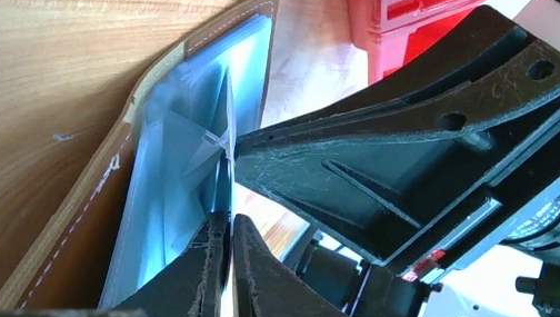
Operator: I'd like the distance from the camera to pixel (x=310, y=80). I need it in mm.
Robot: around 312 millimetres
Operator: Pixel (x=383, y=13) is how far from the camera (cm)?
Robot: around 25.9 centimetres
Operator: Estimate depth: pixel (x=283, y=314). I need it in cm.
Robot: around 7.5 centimetres
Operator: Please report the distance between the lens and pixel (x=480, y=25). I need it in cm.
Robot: around 19.5 centimetres
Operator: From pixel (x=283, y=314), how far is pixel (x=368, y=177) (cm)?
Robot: around 11.8 centimetres
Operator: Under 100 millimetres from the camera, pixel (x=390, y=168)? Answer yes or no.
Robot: no
